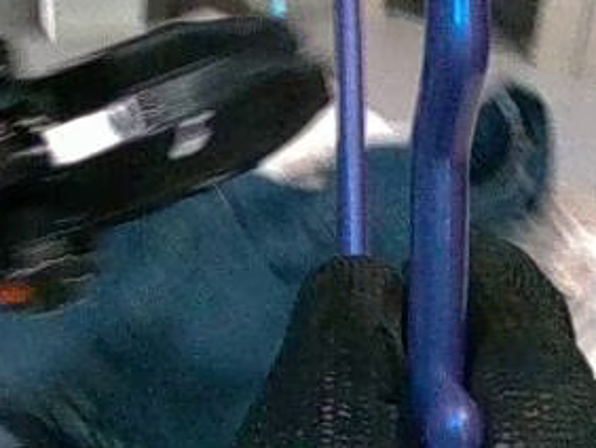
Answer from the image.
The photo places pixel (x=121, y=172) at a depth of 20.0 cm.
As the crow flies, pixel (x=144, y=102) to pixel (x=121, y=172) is 1.7 cm.
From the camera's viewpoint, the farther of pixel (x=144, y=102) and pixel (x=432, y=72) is pixel (x=144, y=102).
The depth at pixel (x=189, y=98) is 20.1 cm.
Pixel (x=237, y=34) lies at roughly 21.1 cm from the camera.
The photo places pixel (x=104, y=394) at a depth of 32.0 cm.
